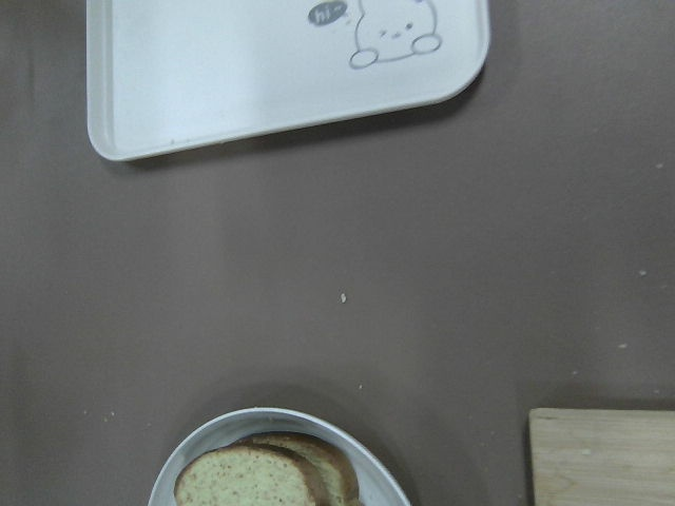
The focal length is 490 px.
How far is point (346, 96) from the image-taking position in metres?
0.327

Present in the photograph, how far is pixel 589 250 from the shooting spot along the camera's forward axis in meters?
0.274

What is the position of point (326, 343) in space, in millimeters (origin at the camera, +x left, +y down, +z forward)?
(8, 61, 326)

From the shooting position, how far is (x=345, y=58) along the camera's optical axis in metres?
0.329

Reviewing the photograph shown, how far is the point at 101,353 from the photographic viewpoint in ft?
1.286

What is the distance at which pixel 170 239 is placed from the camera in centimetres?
37.3

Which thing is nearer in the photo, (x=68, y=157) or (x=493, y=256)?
(x=493, y=256)

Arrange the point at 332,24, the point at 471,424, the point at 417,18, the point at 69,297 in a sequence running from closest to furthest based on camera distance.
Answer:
the point at 471,424, the point at 417,18, the point at 332,24, the point at 69,297

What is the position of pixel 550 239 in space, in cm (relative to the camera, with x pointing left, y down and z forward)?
(-12.2, -0.7, 28.1)

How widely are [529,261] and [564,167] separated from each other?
0.190 ft

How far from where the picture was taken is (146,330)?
378mm

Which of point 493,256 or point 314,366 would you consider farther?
point 314,366

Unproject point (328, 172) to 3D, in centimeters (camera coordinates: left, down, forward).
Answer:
(0.7, -5.4, 33.1)

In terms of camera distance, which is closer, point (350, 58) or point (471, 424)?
point (471, 424)

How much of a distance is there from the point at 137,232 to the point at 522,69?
299 mm

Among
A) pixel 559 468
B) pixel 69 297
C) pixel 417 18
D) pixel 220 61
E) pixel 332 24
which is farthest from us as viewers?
pixel 69 297

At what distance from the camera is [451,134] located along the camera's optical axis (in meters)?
0.303

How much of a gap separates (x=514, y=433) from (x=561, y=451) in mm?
30

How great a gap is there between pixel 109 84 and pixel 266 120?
6.04 inches

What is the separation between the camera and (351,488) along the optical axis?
0.299 metres

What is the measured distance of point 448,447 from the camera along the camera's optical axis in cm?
29.5

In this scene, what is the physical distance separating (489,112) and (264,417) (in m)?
0.239

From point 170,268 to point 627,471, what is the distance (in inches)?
12.54
